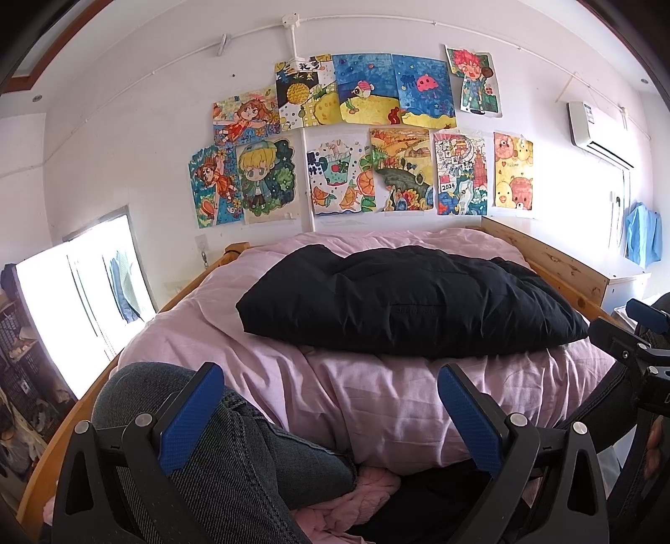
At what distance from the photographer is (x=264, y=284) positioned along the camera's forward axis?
0.370 m

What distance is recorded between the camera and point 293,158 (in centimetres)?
96.5

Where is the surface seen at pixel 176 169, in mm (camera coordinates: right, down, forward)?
(-726, -565, 975)

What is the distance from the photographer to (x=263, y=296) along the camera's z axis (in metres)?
0.339

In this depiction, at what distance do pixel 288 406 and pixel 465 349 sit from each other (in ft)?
0.797

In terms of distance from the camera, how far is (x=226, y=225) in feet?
3.627

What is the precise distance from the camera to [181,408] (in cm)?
7.5

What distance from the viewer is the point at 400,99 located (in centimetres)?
82.5

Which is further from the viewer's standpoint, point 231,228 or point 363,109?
point 231,228

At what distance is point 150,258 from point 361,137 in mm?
1256

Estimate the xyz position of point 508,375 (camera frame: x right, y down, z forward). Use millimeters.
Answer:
(265, 128, 303)

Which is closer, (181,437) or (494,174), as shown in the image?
(181,437)

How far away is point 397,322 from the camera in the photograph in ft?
0.986

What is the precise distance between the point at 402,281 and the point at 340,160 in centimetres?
81.2

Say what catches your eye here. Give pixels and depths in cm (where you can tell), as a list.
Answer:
- folded black garment [406, 301]: 30.9 cm
- pink duvet [377, 402]: 29.8 cm
- blue cloth [643, 239]

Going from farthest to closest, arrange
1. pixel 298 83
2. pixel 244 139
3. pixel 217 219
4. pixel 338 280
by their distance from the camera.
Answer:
1. pixel 217 219
2. pixel 244 139
3. pixel 298 83
4. pixel 338 280

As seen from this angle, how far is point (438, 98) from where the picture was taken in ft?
2.643

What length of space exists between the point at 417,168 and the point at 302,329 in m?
0.941
